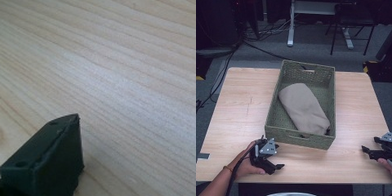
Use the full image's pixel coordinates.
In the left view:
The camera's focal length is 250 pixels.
How far away does the spot at pixel (78, 133) sit from the point where this was shot? [metres] Tell me briefly.
Answer:
Somewhere near 0.090 m.
Work out how far the spot at pixel (31, 135) is from the camera's viewpoint. [metres] Tell me briefly.
Answer:
Looks like 0.121 m.
More than 0.07 m between the camera and the spot at pixel (101, 109)?
Answer:
yep
Tell me the distance from the camera to the spot at pixel (133, 61). [metres] Tell me briefly.
Answer:
The depth is 0.132 m.
